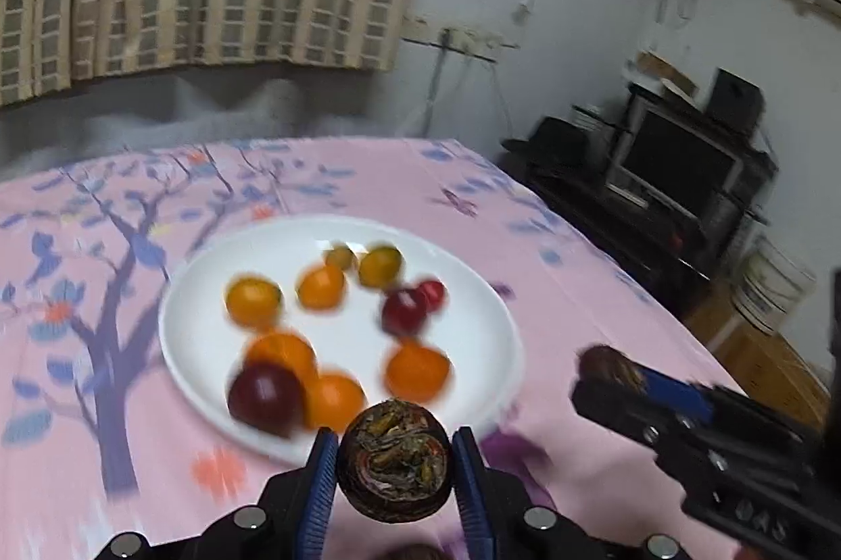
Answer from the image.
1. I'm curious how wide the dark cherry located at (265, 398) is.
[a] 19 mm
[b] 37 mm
[b] 37 mm
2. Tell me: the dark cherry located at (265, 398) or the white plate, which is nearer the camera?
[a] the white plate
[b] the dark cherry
[b] the dark cherry
